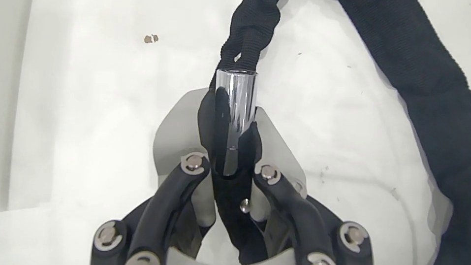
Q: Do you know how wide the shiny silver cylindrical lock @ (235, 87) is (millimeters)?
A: about 16 mm
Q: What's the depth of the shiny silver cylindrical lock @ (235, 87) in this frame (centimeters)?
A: about 10.3 cm
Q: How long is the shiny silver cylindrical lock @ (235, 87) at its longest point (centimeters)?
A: about 4.7 cm
